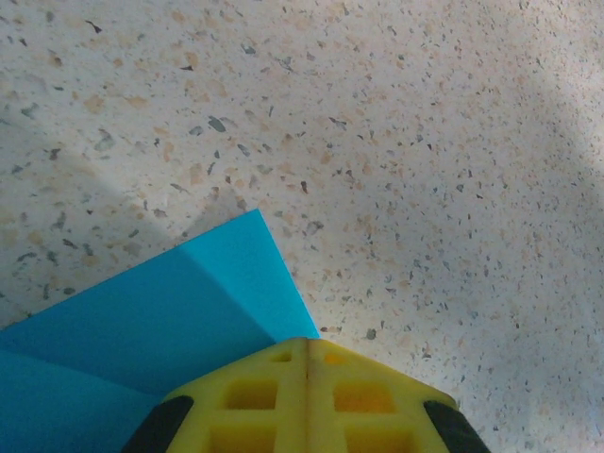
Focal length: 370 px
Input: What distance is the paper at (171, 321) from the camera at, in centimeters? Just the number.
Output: 8.2
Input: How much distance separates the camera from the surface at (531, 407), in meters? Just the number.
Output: 0.145
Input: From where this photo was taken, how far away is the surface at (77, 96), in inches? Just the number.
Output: 3.2
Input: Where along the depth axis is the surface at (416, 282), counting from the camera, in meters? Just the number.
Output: 0.123
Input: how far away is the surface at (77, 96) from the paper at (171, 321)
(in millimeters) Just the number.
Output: 54
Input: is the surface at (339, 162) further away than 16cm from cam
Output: no
